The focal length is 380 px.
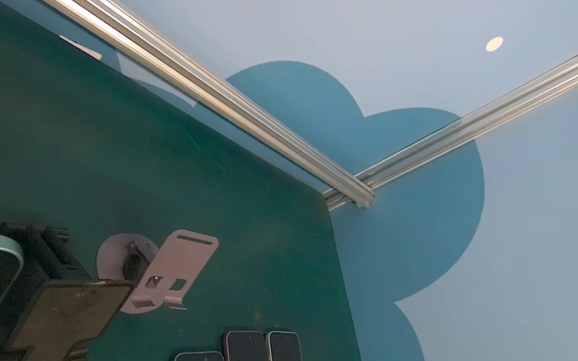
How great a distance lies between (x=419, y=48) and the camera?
576 mm

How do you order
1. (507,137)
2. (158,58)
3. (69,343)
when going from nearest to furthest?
(69,343)
(158,58)
(507,137)

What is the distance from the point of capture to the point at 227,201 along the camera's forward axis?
0.57m

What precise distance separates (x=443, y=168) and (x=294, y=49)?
411 mm

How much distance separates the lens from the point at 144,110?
0.51 metres

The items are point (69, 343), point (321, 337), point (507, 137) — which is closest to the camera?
point (69, 343)

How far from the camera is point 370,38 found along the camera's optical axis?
0.55m

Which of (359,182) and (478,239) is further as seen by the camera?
(359,182)

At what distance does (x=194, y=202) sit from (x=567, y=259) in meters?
0.60

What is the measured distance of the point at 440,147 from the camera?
0.77m

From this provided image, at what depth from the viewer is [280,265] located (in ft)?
2.01

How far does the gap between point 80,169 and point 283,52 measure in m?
0.29

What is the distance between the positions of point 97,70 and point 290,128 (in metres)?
0.31

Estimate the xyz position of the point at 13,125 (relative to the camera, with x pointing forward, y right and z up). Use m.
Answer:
(0.359, -0.257, 0.045)

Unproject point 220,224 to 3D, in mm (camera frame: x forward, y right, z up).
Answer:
(533, -97, -63)

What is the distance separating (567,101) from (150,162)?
0.70 meters

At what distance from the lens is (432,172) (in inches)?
30.78

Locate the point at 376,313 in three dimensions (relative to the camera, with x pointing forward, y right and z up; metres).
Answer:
(0.752, 0.179, -0.259)

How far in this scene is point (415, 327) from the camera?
2.309 ft

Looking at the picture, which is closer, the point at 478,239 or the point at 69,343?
the point at 69,343

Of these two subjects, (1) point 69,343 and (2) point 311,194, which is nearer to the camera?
(1) point 69,343

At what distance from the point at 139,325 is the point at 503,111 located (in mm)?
693

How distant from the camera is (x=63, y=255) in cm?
28.4
